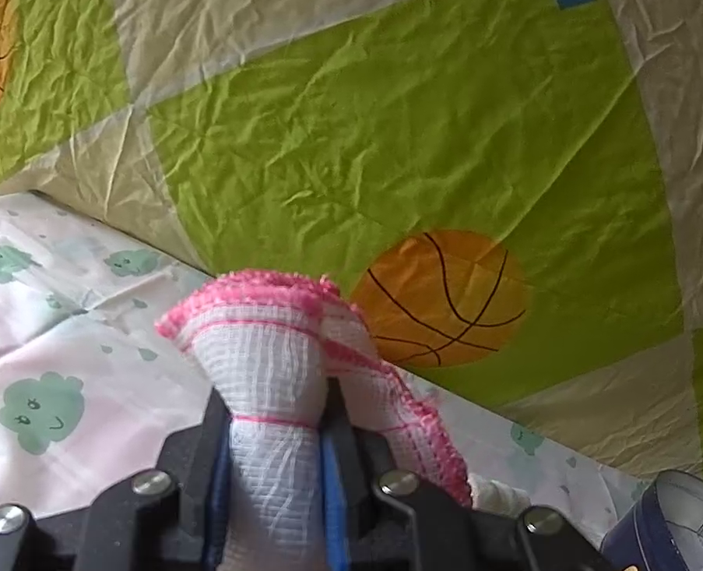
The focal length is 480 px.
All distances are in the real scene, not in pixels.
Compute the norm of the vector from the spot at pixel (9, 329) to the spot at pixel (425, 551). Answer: 29.0 cm
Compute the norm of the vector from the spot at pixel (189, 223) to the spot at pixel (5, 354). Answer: 21.6 cm
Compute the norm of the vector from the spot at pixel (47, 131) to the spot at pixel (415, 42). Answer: 36.0 cm
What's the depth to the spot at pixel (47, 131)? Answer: 38.8 cm
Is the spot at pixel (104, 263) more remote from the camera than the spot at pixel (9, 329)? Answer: yes
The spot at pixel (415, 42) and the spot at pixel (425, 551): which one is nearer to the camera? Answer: the spot at pixel (425, 551)
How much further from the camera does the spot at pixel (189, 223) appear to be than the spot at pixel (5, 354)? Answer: 18.3 cm
